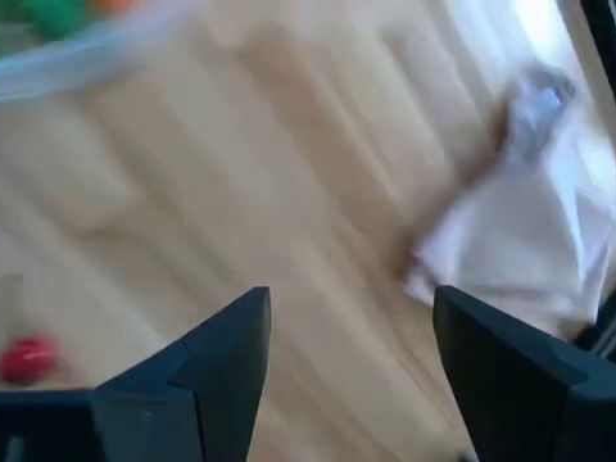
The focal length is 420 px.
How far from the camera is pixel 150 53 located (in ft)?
0.74

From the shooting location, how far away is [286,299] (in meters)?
0.29

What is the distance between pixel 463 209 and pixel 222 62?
0.729 feet

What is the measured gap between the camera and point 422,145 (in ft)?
1.05

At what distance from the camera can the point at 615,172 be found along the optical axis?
0.44m

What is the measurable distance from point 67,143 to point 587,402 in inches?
9.37

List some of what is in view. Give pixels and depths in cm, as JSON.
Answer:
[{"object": "crumpled pink cloth", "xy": [530, 231], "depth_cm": 36.6}]

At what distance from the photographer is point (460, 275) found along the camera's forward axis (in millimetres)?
350

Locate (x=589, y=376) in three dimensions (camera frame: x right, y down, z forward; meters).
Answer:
(0.042, 0.022, 0.061)

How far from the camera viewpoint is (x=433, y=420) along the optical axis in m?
0.36

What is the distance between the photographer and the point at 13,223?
21.0cm

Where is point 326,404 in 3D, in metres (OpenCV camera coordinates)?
(0.014, 0.130, 0.310)

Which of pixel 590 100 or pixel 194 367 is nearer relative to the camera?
pixel 194 367

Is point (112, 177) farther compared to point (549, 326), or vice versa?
point (549, 326)

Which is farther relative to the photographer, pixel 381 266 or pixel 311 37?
pixel 381 266

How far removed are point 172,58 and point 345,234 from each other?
0.518 feet

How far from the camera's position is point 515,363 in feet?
0.23

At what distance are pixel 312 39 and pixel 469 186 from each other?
0.17m
